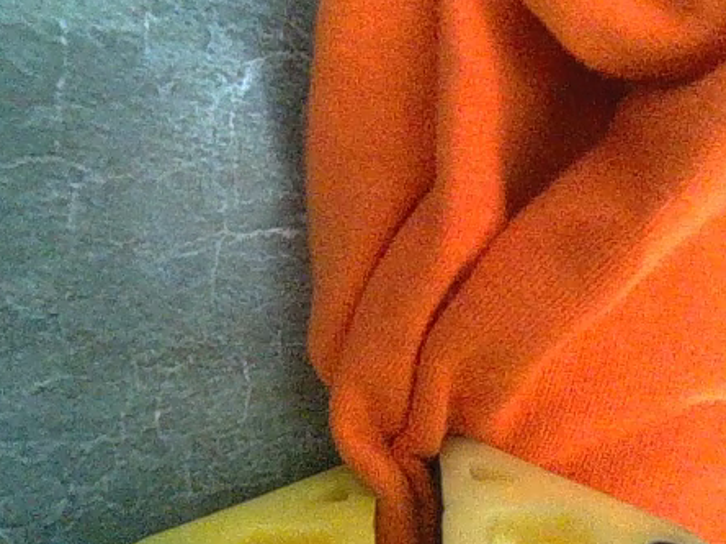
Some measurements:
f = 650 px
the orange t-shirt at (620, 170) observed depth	8.1 cm
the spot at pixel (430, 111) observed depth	8.3 cm
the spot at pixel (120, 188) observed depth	7.4 cm
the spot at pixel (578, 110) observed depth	9.1 cm
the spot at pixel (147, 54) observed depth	7.2 cm
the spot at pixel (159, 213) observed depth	7.6 cm
